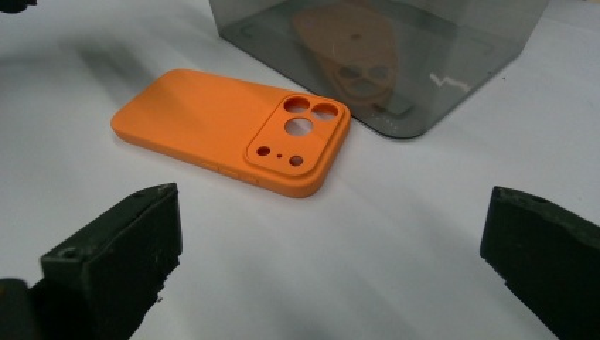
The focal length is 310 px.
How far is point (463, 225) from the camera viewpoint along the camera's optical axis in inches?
5.88

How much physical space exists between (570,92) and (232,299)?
0.831ft

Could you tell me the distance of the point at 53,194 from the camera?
0.183 meters

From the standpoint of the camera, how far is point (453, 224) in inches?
5.92

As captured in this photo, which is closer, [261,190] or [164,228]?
[164,228]

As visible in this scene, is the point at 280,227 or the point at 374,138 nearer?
the point at 280,227

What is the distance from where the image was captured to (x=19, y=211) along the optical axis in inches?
6.94

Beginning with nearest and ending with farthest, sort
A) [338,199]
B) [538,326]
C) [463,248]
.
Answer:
1. [538,326]
2. [463,248]
3. [338,199]

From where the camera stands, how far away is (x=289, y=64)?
228 mm

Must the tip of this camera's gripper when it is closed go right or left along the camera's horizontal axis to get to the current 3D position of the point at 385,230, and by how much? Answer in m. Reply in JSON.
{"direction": "right", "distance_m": 0.033}

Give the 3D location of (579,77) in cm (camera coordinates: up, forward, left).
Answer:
(6.6, 22.0, -20.1)

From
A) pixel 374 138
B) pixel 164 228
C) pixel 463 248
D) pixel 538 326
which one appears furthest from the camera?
pixel 374 138

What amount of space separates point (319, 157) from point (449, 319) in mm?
94

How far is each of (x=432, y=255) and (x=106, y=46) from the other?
0.342m

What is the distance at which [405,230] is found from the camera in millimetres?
150

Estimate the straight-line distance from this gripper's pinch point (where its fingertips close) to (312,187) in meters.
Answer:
0.052

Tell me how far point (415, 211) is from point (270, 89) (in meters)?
0.123

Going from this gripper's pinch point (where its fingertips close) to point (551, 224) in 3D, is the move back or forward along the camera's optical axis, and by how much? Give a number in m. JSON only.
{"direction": "back", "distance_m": 0.044}

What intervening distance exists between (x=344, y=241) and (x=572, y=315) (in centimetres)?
9.0

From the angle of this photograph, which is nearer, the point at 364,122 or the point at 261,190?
the point at 261,190

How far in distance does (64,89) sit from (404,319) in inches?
11.96

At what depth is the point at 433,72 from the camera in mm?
155

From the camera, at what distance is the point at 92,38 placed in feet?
1.045

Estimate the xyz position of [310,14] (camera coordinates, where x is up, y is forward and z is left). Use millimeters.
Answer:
(91, 180, -6)

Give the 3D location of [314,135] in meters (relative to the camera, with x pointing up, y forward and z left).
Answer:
(0.020, 0.178, -0.009)

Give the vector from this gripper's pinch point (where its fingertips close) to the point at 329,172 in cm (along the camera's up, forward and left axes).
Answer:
(0.5, 6.5, -0.8)

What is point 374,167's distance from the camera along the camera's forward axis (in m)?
0.177
